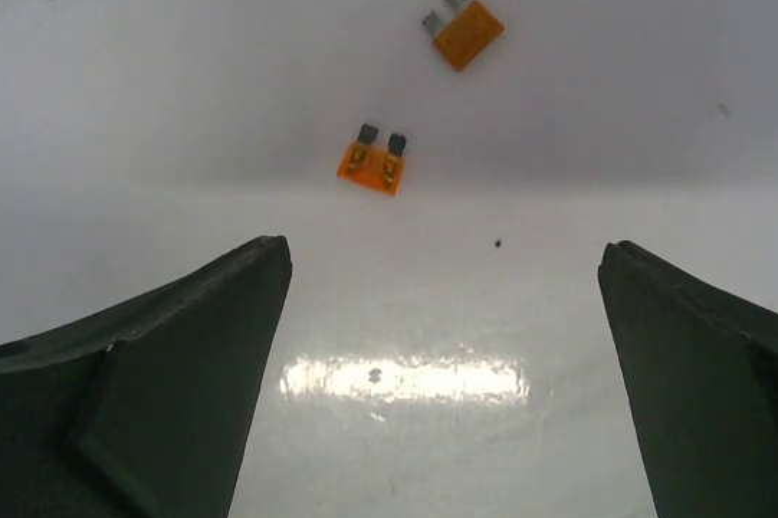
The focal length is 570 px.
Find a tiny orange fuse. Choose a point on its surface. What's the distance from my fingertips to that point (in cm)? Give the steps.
Where the fingertips would meet: pixel (434, 252), depth ~ 14.9 cm
Tiny orange fuse: pixel (472, 29), depth ~ 16.6 cm
Forward = object depth - fingertip depth = 16.6 - 14.9 = 1.7 cm
Right of the fingertips ~ 1.1 cm
Down from the fingertips ~ -6.3 cm
Distance = sqrt(forward**2 + right**2 + down**2) = sqrt(1.7**2 + 1.1**2 + (-6.3)**2) = 6.6 cm
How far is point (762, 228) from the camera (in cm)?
18.2
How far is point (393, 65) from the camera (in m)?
0.17
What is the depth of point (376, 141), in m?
0.17
